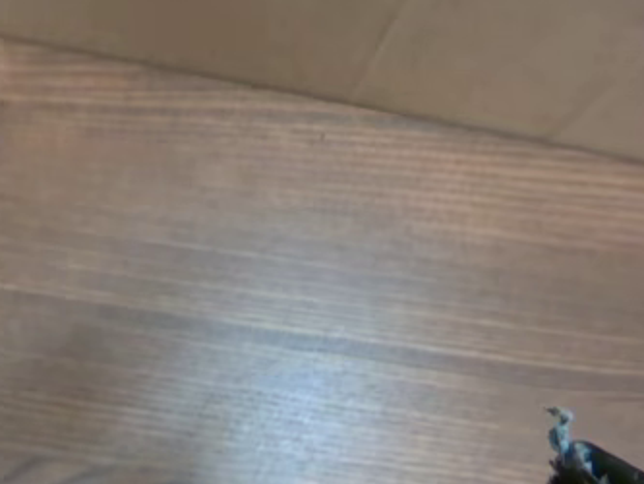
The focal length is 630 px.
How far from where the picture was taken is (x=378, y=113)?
0.44 m

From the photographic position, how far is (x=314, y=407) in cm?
37.2

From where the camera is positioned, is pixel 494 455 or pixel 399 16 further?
pixel 494 455

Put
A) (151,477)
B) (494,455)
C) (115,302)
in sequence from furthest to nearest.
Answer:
(494,455), (115,302), (151,477)

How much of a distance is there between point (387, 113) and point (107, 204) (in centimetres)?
20.1

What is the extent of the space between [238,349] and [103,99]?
18.5cm

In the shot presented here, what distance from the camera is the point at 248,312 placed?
380 mm

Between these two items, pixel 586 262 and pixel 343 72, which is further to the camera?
pixel 586 262

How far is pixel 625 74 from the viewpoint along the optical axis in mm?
393

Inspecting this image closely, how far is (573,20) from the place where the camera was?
0.35 m

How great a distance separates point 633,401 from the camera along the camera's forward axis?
422mm

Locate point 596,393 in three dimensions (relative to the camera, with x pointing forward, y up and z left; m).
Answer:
(0.418, -0.097, -0.173)

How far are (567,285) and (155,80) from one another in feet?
1.01

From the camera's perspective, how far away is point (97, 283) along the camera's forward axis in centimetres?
36.3

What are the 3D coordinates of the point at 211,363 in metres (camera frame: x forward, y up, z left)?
(0.366, -0.071, 0.066)

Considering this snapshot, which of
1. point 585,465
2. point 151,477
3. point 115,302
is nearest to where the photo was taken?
point 585,465

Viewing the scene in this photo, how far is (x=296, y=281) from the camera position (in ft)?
1.29

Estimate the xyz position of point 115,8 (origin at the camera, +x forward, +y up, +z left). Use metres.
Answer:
(0.365, 0.140, 0.124)

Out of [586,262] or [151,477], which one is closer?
[151,477]

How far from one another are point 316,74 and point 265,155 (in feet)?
0.20

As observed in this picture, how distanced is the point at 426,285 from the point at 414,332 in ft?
0.10

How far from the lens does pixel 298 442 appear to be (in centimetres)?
36.4

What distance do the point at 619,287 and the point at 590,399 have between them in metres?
0.08
